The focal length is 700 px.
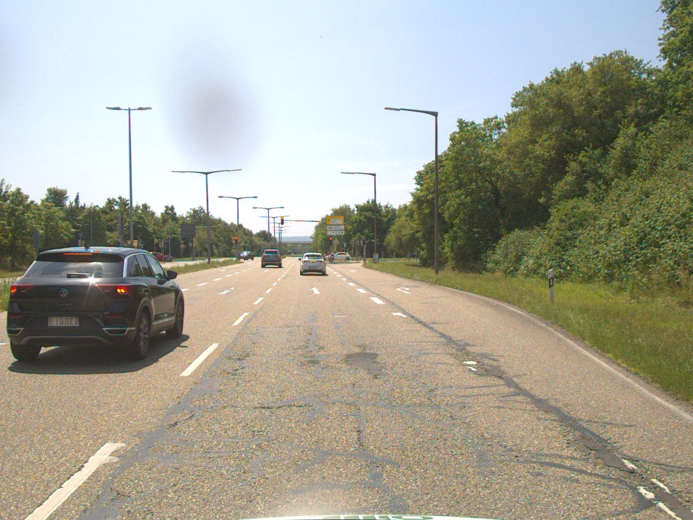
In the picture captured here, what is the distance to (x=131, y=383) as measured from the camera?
7.93m

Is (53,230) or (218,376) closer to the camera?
(218,376)

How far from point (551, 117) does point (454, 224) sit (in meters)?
12.1

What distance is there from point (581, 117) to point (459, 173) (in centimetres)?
1491

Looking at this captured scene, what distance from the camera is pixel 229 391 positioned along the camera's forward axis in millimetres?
7563

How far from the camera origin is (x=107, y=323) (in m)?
8.65

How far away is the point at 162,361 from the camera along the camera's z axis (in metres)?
9.51

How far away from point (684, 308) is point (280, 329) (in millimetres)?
11393

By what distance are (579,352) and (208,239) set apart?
60518 mm

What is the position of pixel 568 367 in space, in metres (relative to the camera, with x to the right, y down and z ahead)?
(2.93, 1.36, 9.27)

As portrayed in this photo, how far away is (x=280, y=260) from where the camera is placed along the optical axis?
6703 cm

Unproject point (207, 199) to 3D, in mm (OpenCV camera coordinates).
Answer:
(-13636, -5678, 68562)

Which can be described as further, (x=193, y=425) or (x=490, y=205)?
(x=490, y=205)

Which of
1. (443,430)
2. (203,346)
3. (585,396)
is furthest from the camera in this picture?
(203,346)

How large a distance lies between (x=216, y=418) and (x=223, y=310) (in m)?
11.3

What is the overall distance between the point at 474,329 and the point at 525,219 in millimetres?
34440

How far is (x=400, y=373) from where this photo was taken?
8844 millimetres

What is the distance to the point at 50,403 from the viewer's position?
22.9ft

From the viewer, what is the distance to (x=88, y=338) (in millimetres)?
8590

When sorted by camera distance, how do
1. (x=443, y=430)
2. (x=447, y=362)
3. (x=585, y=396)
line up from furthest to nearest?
(x=447, y=362) → (x=585, y=396) → (x=443, y=430)

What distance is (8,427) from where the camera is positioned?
6054mm

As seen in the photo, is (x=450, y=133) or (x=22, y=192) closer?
(x=450, y=133)

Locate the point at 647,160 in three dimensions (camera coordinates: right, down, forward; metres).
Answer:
(13.81, -4.35, 32.19)
